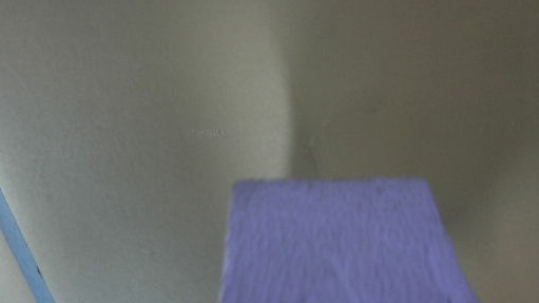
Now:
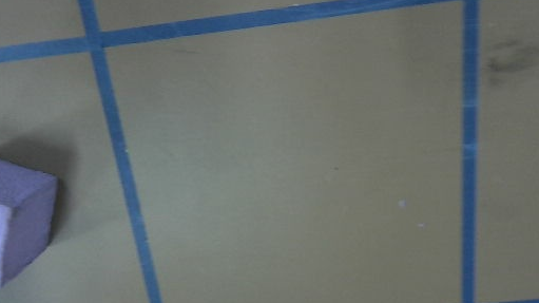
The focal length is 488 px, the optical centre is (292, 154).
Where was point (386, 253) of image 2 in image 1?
out of view
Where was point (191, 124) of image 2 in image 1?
out of view
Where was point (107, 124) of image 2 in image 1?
out of view
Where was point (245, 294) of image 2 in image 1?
out of view
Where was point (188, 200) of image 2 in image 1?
out of view
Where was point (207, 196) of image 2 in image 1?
out of view
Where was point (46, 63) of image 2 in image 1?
out of view
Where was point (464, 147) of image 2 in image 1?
out of view
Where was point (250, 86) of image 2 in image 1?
out of view
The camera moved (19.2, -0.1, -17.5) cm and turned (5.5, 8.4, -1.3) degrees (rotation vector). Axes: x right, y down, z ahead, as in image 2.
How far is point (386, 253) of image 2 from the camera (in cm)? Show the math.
Same point in image 1: out of view, so can't triangulate
Estimated depth ≈ 36.9 cm
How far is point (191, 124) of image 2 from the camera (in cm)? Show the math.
Same point in image 1: out of view, so can't triangulate
Estimated depth ≈ 34.0 cm
